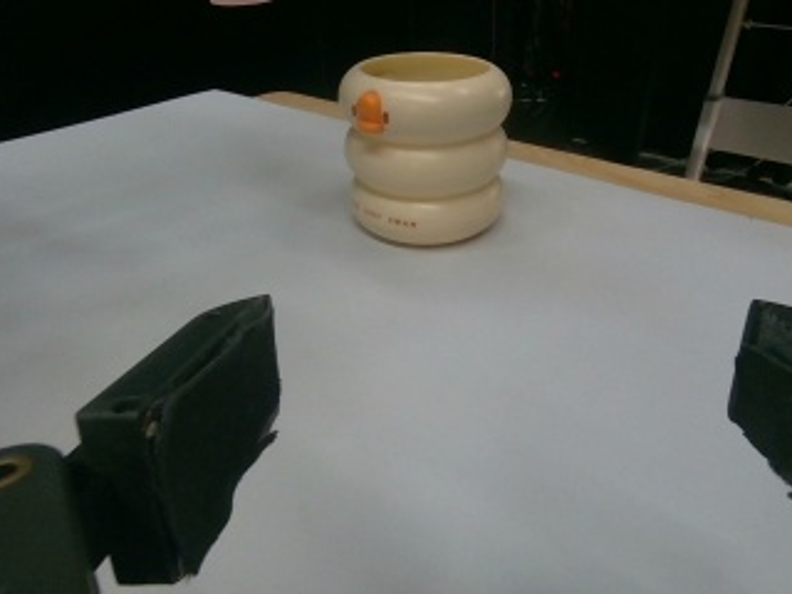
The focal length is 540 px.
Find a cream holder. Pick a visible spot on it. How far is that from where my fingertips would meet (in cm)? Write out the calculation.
Where the fingertips would meet: at (492, 327), depth ≈ 11.2 cm
Cream holder: at (426, 102), depth ≈ 28.6 cm
Forward = object depth - fingertip depth = 28.6 - 11.2 = 17.4 cm
Right of the fingertips ≈ -2.1 cm
Down from the fingertips ≈ -10.9 cm
Distance = √(forward² + right² + down²) = √(17.4² + (-2.1)² + (-10.9)²) = 20.6 cm
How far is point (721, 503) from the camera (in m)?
0.191
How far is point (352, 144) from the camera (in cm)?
32.1
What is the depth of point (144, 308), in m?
0.285
